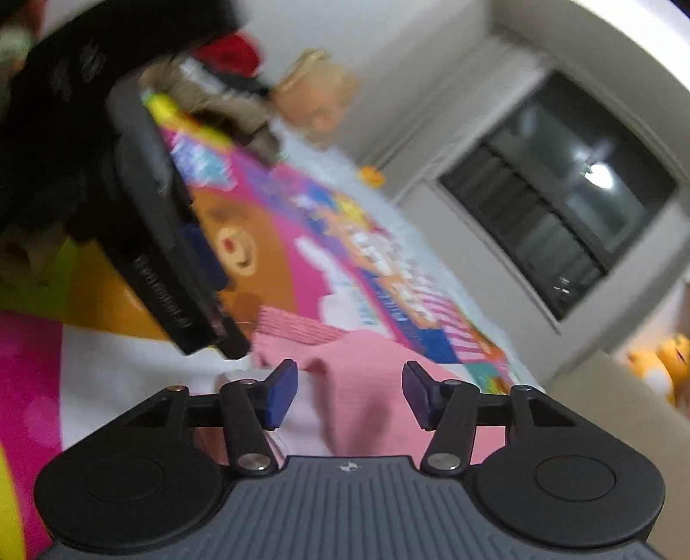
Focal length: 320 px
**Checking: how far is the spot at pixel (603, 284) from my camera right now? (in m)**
1.677

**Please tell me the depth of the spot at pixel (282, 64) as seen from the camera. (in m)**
1.371

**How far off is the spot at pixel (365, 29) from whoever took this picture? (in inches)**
55.7

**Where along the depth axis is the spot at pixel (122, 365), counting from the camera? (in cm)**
14.1

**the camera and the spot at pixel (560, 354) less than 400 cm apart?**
yes

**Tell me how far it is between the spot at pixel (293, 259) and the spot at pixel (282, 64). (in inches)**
62.4

